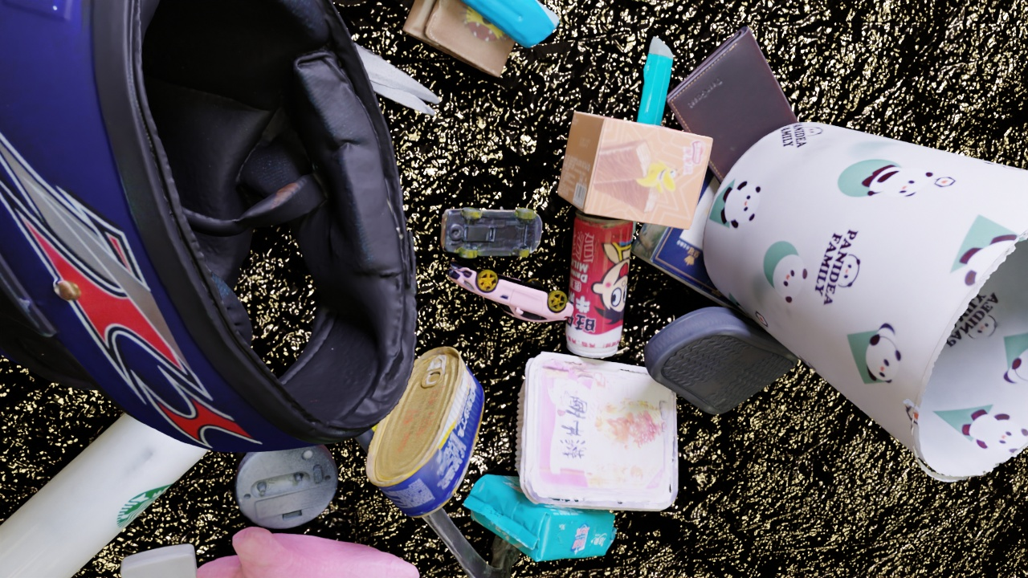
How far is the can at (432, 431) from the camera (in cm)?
62.0
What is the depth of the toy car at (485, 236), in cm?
63.5
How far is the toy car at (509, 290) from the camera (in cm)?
65.2
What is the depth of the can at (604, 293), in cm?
68.4
